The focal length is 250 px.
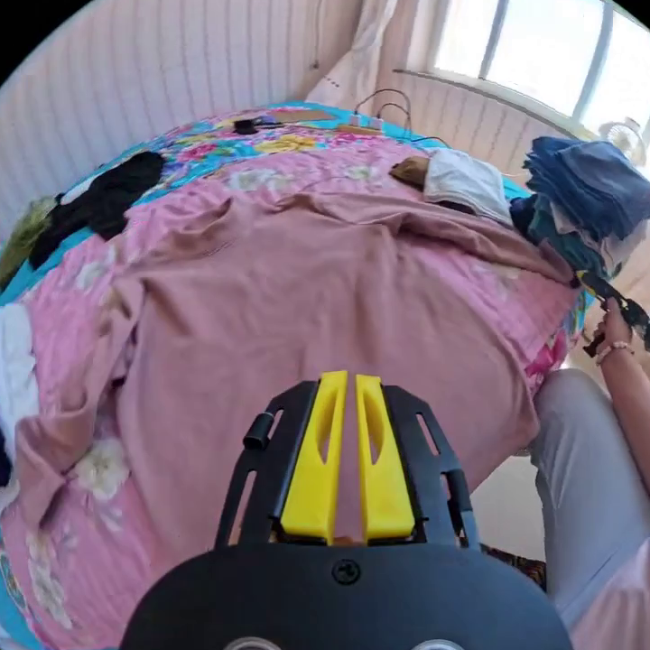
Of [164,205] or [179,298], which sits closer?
[179,298]

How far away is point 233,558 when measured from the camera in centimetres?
4.0

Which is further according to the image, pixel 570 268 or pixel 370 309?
pixel 570 268

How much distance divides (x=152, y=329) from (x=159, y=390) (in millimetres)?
101

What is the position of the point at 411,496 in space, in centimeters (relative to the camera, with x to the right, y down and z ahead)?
(2.4, 4.8, 5.8)

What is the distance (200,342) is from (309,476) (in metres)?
0.27

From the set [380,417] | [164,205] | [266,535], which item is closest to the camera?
[266,535]

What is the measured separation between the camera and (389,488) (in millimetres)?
61

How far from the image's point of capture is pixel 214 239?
39.7cm

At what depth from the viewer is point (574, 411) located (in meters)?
0.24

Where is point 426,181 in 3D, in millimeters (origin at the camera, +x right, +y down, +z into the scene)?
(228, -352, 538)

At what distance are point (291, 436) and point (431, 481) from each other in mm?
49

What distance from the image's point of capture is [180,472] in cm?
20.3

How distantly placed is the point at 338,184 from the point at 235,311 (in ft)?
1.30

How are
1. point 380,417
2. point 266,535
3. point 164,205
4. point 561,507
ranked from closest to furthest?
1. point 266,535
2. point 380,417
3. point 561,507
4. point 164,205

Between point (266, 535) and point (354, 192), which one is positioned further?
point (354, 192)

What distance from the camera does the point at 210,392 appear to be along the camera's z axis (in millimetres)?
256

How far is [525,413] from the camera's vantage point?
0.903ft

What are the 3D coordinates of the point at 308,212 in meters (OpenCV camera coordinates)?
(-0.033, -0.206, 0.451)

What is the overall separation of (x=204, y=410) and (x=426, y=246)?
0.40m

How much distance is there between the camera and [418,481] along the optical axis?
62mm

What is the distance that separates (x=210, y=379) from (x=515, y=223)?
729 mm

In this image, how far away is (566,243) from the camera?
15.04 inches
